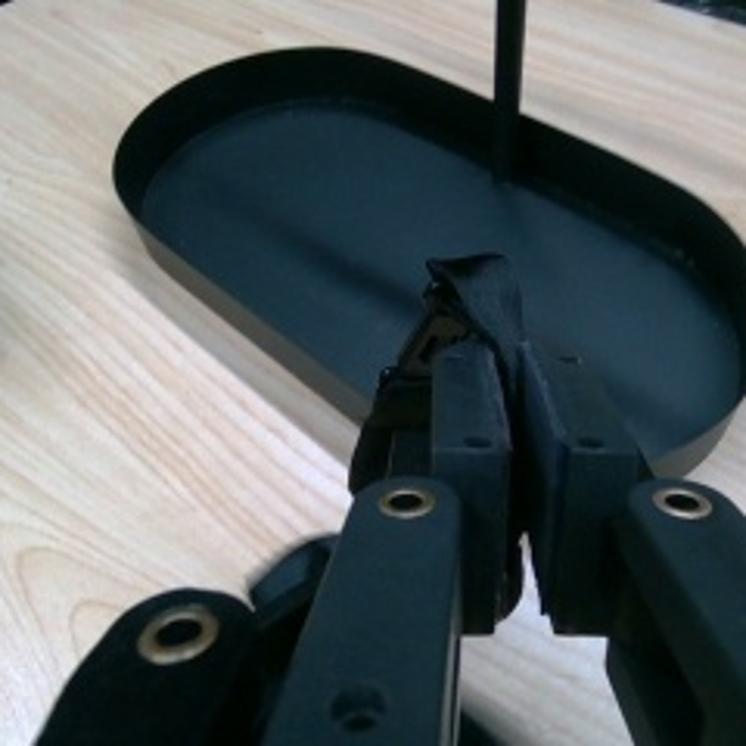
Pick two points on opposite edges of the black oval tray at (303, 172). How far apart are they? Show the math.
Physical size ≈ 29.0 cm
Edges: (128, 133), (740, 395)
Size in pixels = √((740 − 128)² + (395 − 133)²) = 666 px
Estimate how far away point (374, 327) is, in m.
0.267
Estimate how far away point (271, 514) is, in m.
0.223
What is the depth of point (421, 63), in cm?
39.3
